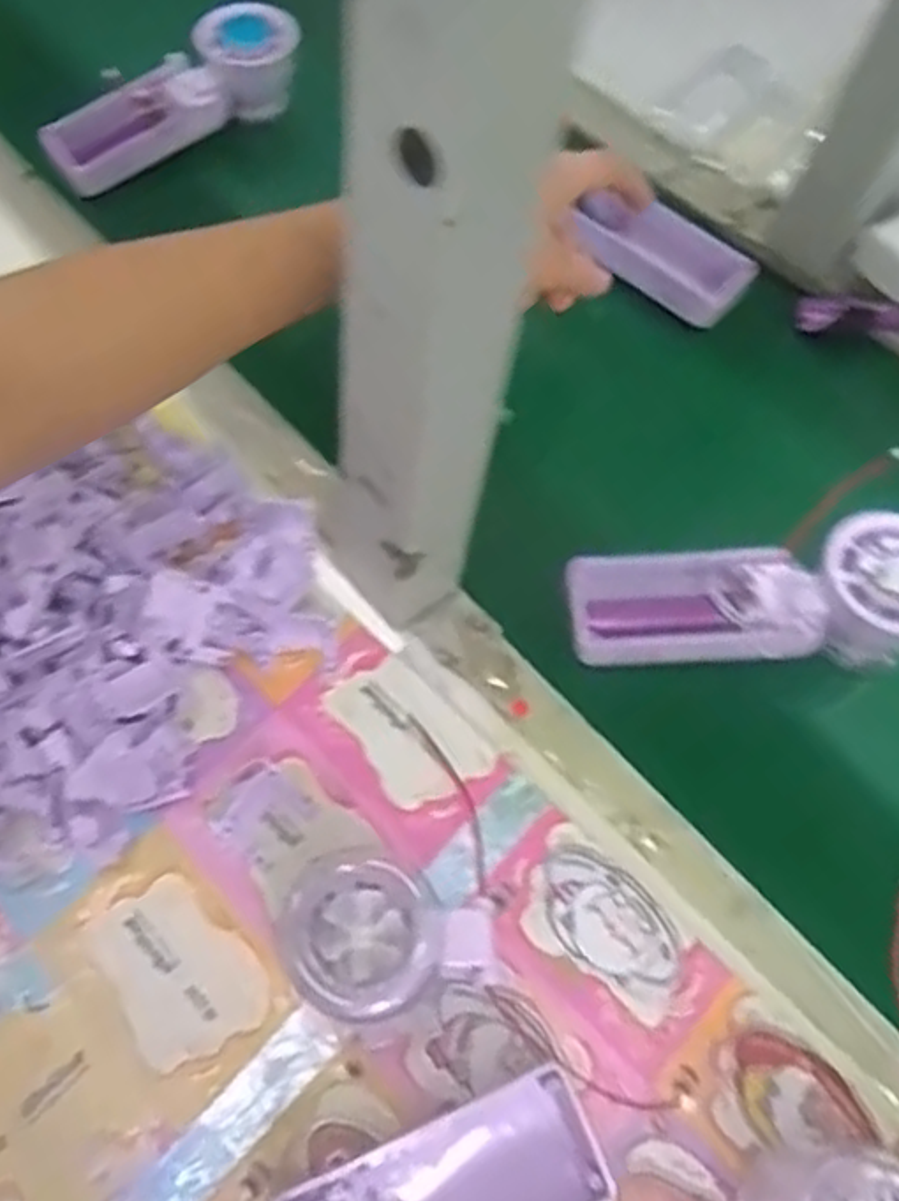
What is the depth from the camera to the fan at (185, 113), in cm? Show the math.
Opposite edges: (42, 153), (300, 40)
Physical span across the view ≈ 18.0 cm
Span in pixels = √((300 − 42)² + (153 − 40)²) = 282 px
Focal length ≈ 1010 px
Distance from the camera = focal length × physical span ÷ span in pixels = 1010 × 18.0 ÷ 282 = 64.5 cm
